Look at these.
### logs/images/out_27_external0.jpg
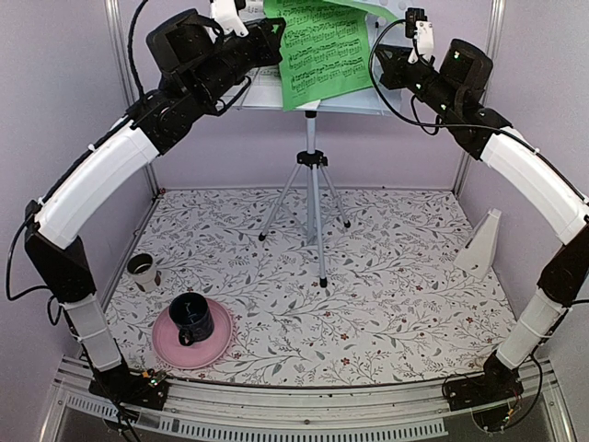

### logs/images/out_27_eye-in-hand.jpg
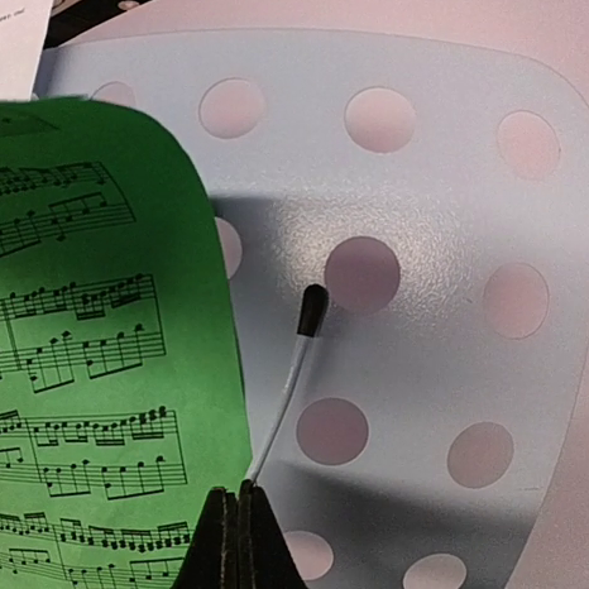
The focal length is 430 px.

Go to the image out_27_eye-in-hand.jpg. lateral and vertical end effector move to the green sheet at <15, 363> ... Left 6 cm and up 2 cm.
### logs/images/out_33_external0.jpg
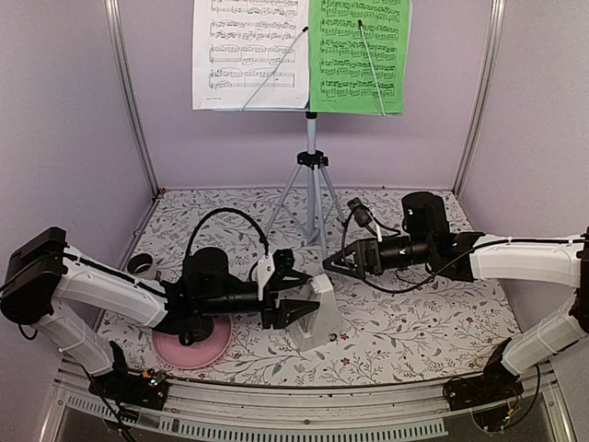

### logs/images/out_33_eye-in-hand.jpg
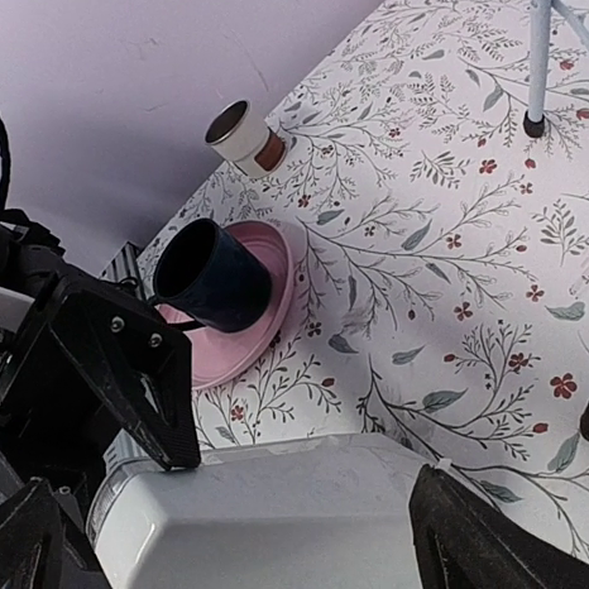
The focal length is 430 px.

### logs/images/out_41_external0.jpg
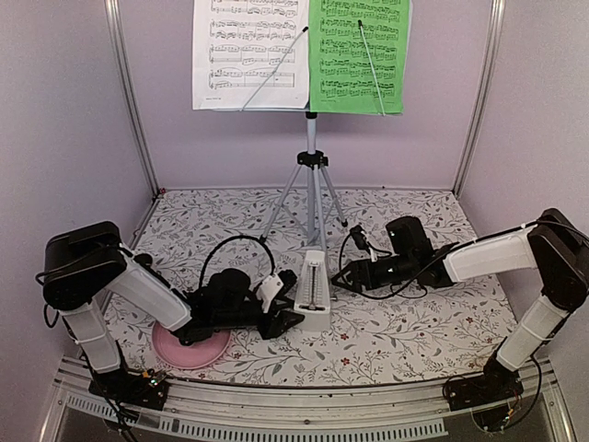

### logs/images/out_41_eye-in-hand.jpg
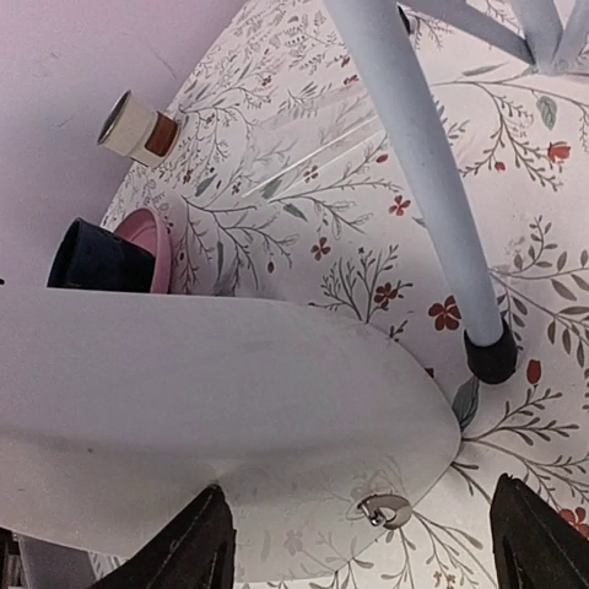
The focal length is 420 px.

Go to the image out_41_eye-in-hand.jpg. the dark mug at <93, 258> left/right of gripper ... Left.
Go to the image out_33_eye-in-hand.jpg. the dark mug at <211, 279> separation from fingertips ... 28 cm.
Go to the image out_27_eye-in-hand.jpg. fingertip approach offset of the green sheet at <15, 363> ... 3 cm.
